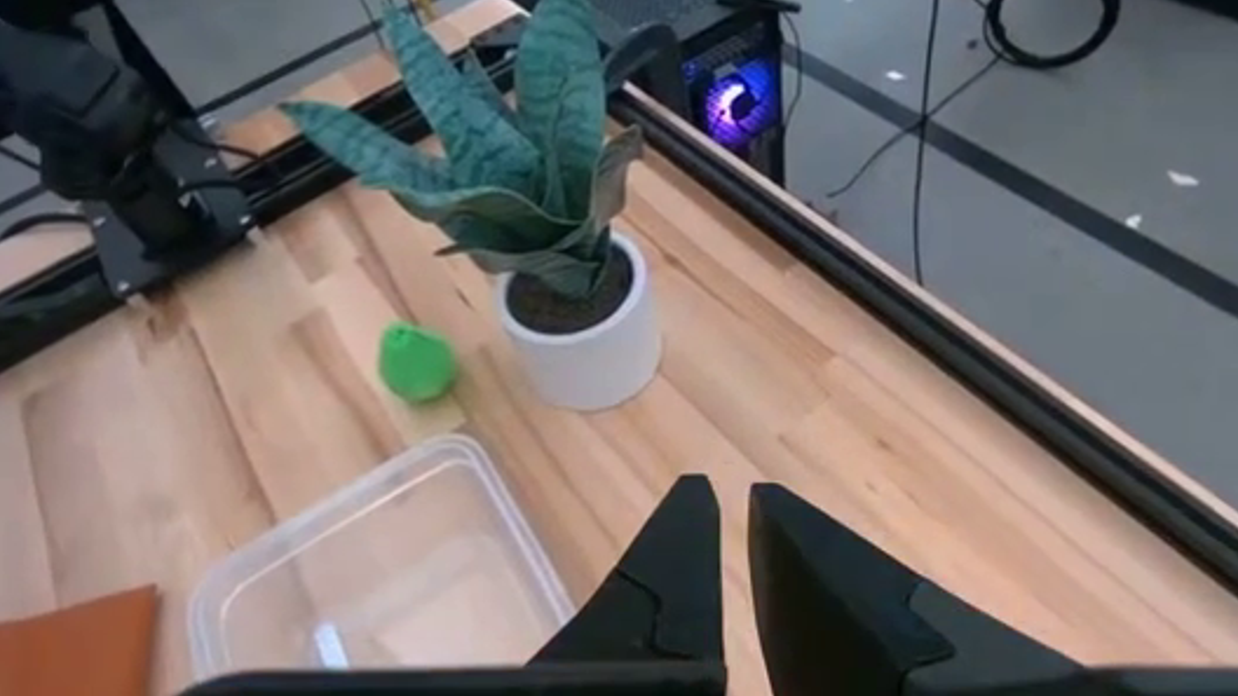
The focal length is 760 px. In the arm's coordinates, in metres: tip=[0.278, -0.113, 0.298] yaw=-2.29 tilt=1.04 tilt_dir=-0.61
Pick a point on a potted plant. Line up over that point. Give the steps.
Potted plant: pixel (540, 240)
Going straight down, the gripper lands: below the picture
Error right in the picture ≈ -0.095 m
Error up in the picture ≈ 0.249 m
Picture right, in the arm's axes = (cos(yaw), sin(yaw)) = (cos(-2.29), sin(-2.29)) = (-0.659, -0.752)
Picture up, in the arm's axes = (-sin(yaw), cos(yaw)) = (0.752, -0.659)
Move = error right × picture right + error up × picture up = -0.095 × (-0.659, -0.752) + 0.249 × (0.752, -0.659) = (0.250, -0.093) m
Target = tip + move = (0.278, -0.113) + (0.250, -0.093) = (0.528, -0.206) m
Length of the move = √(0.250² + (-0.093)²) = 0.267 m
Lined up before moving (within 0.02 m)? 0.267 ≥ 0.02, so no
